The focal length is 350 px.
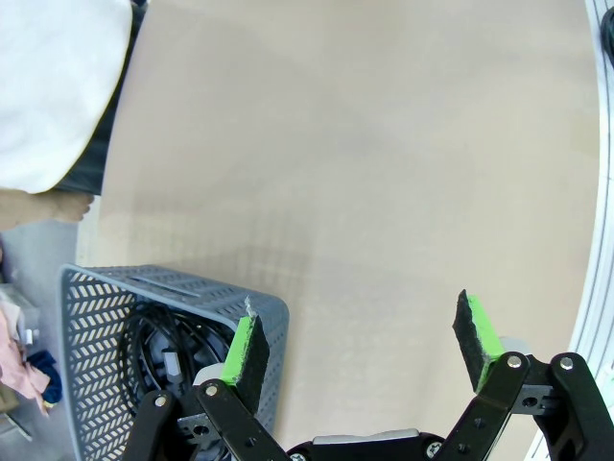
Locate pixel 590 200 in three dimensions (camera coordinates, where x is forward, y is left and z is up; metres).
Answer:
(0.273, -0.290, 0.037)

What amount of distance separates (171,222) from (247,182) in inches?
4.27

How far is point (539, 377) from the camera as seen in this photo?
8.1cm

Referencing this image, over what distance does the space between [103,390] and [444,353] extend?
400 mm

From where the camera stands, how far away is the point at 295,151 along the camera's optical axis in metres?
0.35

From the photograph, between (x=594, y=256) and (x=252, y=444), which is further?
(x=594, y=256)

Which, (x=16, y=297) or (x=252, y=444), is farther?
(x=16, y=297)

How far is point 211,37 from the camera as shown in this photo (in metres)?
0.37

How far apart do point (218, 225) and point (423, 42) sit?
297mm

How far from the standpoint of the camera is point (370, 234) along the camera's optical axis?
0.33 m

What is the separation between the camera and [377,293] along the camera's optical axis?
13.08 inches

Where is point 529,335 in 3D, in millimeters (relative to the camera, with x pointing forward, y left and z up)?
(293, -223, -101)

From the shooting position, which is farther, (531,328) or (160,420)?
(531,328)

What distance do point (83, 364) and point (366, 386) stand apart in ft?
1.04

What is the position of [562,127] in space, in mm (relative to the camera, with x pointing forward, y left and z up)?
(278, -261, 112)

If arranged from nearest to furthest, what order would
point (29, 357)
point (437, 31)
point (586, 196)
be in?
1. point (586, 196)
2. point (437, 31)
3. point (29, 357)

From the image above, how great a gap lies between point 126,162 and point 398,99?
34.4 cm

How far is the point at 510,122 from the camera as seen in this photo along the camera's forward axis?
0.29 meters

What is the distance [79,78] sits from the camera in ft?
1.14

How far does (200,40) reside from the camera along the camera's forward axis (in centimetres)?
37.9

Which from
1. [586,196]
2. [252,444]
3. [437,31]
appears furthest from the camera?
[437,31]

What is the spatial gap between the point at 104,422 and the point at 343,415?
1.008ft

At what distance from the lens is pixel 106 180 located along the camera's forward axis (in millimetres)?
421
